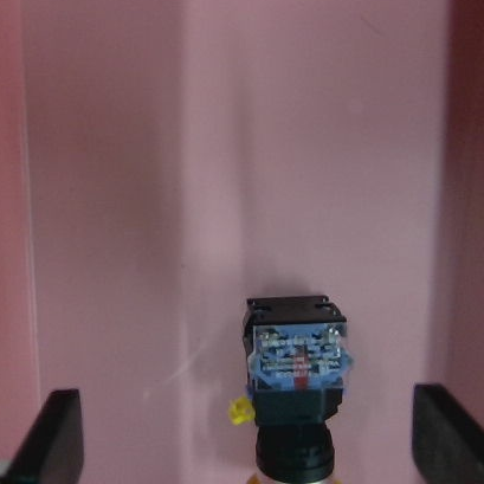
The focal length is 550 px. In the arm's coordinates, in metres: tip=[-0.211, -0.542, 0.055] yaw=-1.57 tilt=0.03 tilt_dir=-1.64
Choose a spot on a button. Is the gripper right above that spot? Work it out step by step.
Button: at (295, 384)
Going straight down, the gripper lands at: (230, 334)
Offset right in the picture ≈ 0.020 m
Offset up in the picture ≈ -0.007 m
Picture right, in the arm's axes = (cos(yaw), sin(yaw)) = (cos(-1.57), sin(-1.57)) = (0.001, -1.000)
Picture up, in the arm's axes = (-sin(yaw), cos(yaw)) = (1.000, 0.001)
Move = offset right × picture right + offset up × picture up = 0.020 × (0.001, -1.000) + (-0.007) × (1.000, 0.001) = (-0.007, -0.020) m
New position = tip + move = (-0.211, -0.542) + (-0.007, -0.020) = (-0.218, -0.562) m
Length of the move = √((-0.007)² + (-0.020)²) = 0.021 m
Lined up (within 0.02 m)? 0.021 ≥ 0.02, so no
